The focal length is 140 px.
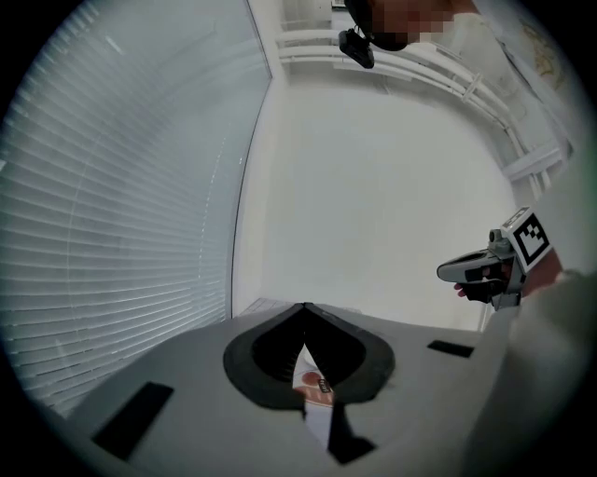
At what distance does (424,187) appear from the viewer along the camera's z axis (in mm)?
732

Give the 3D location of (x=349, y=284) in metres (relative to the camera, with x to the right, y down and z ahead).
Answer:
(0.280, 0.273, 0.745)

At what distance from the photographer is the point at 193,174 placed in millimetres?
344

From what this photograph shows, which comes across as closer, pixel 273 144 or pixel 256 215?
pixel 256 215

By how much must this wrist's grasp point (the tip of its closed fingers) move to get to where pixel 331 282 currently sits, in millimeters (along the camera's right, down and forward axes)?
(173, 209, 651)

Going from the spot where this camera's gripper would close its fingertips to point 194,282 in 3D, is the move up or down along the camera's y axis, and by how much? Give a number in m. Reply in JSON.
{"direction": "down", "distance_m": 0.093}

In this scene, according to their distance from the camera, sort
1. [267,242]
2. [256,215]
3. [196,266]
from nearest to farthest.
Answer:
1. [196,266]
2. [256,215]
3. [267,242]

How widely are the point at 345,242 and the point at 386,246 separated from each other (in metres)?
0.247

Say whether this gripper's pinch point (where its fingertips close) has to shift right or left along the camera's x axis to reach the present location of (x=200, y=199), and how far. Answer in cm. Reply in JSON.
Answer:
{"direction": "left", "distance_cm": 32.4}

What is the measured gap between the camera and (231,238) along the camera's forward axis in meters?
0.561

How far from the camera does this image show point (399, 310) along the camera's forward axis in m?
0.680

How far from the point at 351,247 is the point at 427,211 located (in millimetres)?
585

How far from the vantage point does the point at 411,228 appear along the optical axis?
72.6 centimetres

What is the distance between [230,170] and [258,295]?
2.227ft

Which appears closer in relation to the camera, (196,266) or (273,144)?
(196,266)

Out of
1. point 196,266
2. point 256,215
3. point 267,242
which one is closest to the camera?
point 196,266

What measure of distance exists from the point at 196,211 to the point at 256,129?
1.905ft

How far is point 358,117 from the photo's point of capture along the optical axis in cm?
84.7

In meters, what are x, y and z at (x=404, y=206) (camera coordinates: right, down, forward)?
(0.649, -0.187, 0.746)

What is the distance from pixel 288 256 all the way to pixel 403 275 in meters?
0.692

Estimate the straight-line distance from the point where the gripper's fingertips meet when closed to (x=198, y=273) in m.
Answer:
0.441

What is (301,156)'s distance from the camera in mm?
862

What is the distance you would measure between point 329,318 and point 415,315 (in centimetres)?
100.9

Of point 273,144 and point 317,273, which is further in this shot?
point 273,144

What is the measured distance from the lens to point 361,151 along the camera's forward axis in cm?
81.5

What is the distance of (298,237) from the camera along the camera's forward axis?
32.00 inches

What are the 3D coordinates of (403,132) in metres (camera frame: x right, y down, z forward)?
(0.797, -0.798, 0.785)
